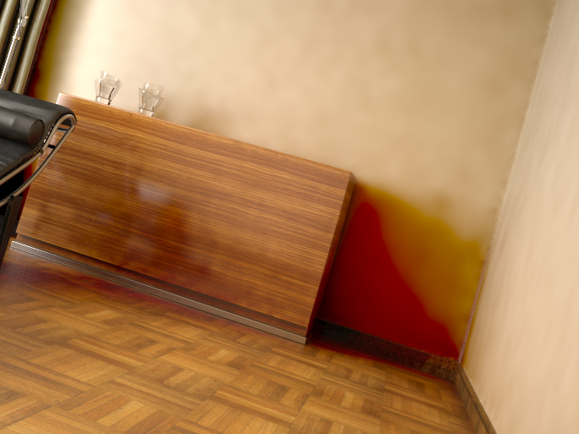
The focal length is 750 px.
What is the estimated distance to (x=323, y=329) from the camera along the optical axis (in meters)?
4.23

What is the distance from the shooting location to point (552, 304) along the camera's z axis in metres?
2.27

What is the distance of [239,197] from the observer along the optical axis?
12.7ft

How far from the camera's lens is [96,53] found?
4496 mm

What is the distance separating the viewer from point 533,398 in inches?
86.6

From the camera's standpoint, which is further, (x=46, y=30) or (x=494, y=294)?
(x=46, y=30)

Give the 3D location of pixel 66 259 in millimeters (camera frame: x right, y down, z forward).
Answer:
(-1204, 228, 4016)

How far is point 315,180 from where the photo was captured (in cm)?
383

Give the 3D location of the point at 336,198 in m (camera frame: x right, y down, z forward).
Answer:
(0.24, -0.10, 3.81)

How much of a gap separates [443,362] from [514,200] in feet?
3.26

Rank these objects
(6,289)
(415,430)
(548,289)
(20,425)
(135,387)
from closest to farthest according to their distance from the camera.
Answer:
1. (20,425)
2. (135,387)
3. (548,289)
4. (415,430)
5. (6,289)

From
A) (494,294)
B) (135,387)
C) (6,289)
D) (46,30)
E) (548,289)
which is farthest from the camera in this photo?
(46,30)

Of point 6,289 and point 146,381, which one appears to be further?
point 6,289

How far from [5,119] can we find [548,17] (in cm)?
291

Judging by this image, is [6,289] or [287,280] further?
[287,280]

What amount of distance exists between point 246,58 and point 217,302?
145 centimetres

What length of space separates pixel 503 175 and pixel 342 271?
1022mm

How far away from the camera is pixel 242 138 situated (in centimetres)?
434

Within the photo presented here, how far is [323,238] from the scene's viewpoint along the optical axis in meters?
3.81

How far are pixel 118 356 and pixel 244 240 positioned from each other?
1467mm

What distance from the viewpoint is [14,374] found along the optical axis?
1.97 m

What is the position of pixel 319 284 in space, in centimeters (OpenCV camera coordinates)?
(15, 34, 380)

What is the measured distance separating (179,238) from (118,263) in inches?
14.1
